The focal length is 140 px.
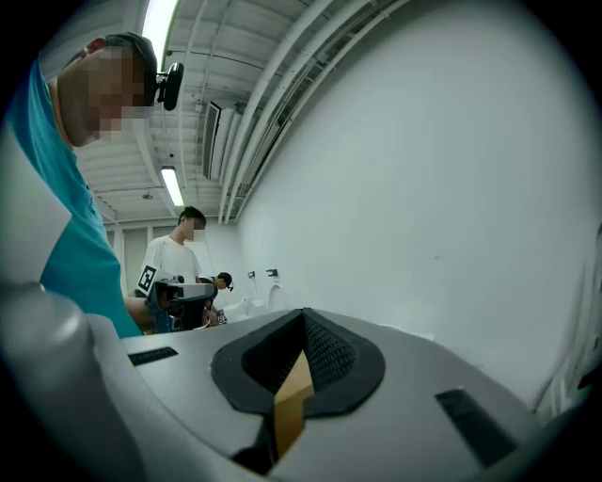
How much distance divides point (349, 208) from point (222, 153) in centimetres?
181.6

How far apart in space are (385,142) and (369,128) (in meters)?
0.161

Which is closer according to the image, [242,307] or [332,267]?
[332,267]

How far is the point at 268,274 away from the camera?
1948 mm

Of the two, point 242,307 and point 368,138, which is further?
point 242,307

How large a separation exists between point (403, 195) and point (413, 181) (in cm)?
8.7

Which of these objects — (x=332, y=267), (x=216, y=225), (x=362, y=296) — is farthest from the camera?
(x=216, y=225)

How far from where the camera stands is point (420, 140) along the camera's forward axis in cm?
48.4

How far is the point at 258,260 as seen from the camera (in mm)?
2454

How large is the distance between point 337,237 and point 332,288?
0.402 meters

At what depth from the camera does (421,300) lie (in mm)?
545

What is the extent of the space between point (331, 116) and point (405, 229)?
3.311 ft

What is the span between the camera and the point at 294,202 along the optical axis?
1.388 m

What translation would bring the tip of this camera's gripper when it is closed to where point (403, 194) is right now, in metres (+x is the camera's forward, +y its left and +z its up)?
(0.502, -0.510, 0.275)

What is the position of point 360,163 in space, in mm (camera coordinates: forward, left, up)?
(784, -358, 468)

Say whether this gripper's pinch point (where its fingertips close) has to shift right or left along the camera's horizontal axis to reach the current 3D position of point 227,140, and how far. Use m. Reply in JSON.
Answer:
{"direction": "left", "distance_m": 0.904}

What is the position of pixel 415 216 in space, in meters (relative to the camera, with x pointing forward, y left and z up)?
(0.572, -0.539, 0.108)

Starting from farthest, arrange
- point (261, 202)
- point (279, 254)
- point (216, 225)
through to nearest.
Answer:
1. point (216, 225)
2. point (261, 202)
3. point (279, 254)

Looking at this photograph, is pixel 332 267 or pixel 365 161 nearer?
pixel 365 161

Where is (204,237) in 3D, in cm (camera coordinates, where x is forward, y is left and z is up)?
(331.1, 260.3, 2.5)

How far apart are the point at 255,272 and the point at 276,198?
1646 millimetres

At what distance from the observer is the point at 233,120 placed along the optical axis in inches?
44.14

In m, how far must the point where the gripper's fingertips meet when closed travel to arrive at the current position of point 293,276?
1.463

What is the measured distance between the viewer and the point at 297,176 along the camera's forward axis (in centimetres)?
132.2

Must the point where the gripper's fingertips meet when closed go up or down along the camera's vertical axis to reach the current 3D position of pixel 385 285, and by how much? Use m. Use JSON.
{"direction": "down", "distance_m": 0.215}

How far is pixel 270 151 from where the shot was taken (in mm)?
1575

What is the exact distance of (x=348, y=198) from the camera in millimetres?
888
